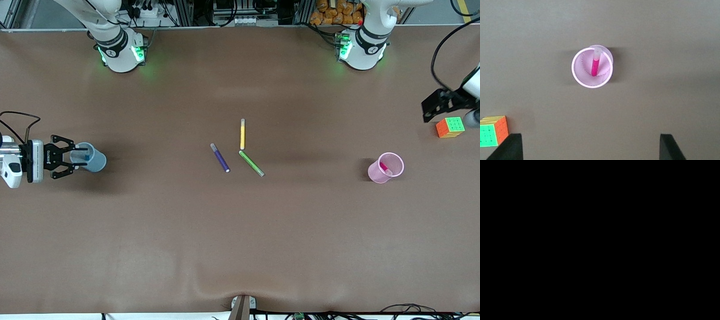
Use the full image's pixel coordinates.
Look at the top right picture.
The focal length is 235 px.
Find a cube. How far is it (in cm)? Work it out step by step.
Pixel: (490, 130)
Edge pixels: (489, 117), (492, 146)
Size in the image = sqrt((492 - 489)^2 + (146 - 117)^2) = 29 px
True size: about 7.8 cm
Depth = focal length * true size / size in the image = 235 * 7.8 / 29 = 63.2 cm
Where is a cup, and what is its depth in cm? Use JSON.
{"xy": [592, 67], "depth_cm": 56.7}
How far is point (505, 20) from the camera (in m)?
0.606
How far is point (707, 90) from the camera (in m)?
0.595
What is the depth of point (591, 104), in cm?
62.2
